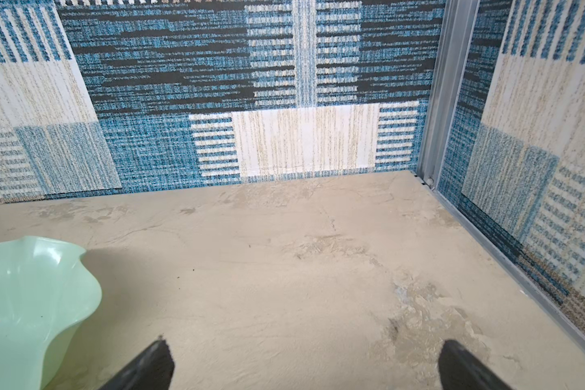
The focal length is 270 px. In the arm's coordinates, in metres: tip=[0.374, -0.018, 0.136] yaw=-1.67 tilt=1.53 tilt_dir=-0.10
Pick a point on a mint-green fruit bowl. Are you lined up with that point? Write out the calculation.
Mint-green fruit bowl: at (7, 296)
Spot straight below the gripper: below the picture
Error right in the picture ≈ -0.269 m
Error up in the picture ≈ 0.123 m
Picture right, in the arm's axes = (cos(yaw), sin(yaw)) = (cos(-1.67), sin(-1.67)) = (-0.099, -0.995)
Picture up, in the arm's axes = (-sin(yaw), cos(yaw)) = (0.995, -0.099)
Move = error right × picture right + error up × picture up = -0.269 × (-0.099, -0.995) + 0.123 × (0.995, -0.099) = (0.149, 0.255) m
Goal = tip + move = (0.374, -0.018) + (0.149, 0.255) = (0.523, 0.237) m
Length of the move = √(0.149² + 0.255²) = 0.295 m
Lined up (within 0.02 m)? 0.295 ≥ 0.02, so no
